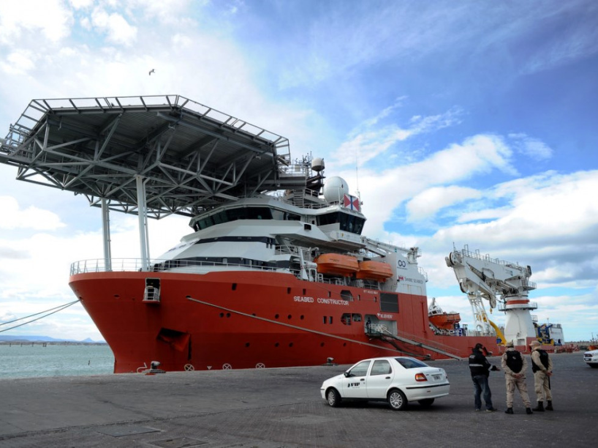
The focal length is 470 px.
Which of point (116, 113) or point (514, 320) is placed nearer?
point (116, 113)

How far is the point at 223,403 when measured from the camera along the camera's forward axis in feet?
36.6

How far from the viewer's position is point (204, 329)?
2045cm

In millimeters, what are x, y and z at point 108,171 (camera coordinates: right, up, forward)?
(-10553, 2937, 25930)

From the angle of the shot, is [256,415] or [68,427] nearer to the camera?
[68,427]

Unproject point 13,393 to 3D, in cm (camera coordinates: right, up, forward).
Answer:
(-727, -432, 1194)

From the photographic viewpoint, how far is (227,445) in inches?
269

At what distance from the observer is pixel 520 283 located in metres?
42.5

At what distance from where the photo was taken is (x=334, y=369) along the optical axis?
21.1m

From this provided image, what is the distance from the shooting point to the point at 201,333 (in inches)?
804

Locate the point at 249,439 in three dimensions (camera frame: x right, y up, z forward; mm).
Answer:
(-766, -3347, 7247)

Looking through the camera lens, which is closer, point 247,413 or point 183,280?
point 247,413

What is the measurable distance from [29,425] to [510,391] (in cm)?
903

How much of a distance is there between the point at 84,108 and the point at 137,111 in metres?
2.28

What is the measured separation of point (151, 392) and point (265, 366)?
9998 mm

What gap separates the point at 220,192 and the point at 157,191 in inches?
148

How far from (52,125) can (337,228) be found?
17225 millimetres

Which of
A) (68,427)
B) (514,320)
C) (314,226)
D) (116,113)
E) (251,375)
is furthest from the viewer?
(514,320)

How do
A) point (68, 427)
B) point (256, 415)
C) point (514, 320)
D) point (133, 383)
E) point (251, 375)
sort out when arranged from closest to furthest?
1. point (68, 427)
2. point (256, 415)
3. point (133, 383)
4. point (251, 375)
5. point (514, 320)

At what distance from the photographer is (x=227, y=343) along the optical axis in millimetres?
20959

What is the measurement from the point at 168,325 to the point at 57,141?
11233 mm

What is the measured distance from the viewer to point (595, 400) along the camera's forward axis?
10884 mm

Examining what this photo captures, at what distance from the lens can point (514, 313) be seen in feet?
137
